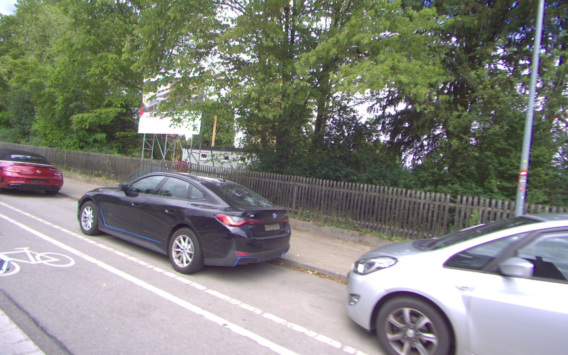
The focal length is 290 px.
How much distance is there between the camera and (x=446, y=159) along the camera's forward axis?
7.31m

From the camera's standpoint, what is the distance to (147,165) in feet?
41.1

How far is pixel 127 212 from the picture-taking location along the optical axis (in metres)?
5.09

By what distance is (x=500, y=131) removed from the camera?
20.9ft

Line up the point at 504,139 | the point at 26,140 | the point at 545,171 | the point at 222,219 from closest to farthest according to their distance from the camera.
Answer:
the point at 222,219 → the point at 545,171 → the point at 504,139 → the point at 26,140

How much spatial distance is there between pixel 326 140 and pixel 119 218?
19.0 feet

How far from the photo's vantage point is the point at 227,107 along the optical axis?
820cm

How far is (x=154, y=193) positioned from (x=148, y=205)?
30 centimetres

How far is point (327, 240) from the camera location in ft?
24.5

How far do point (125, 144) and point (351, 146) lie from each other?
1478cm

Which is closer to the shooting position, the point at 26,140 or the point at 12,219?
the point at 12,219

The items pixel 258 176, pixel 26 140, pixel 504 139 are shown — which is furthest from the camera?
pixel 26 140

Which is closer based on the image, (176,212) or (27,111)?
(176,212)

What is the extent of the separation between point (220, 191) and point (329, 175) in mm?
4919

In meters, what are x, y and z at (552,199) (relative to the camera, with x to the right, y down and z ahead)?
(5.87, 0.30, 6.43)

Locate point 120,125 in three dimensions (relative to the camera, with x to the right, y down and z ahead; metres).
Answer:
(-10.83, -3.81, 19.17)

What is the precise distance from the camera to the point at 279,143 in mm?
11737

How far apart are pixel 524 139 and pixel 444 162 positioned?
79.9 inches

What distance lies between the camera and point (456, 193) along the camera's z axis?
23.1ft

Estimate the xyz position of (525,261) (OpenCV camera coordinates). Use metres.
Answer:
(1.88, 0.58, 2.29)

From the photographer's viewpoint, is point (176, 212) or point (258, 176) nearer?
point (176, 212)

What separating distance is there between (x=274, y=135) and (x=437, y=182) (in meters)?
5.37

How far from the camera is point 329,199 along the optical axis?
8.10 meters
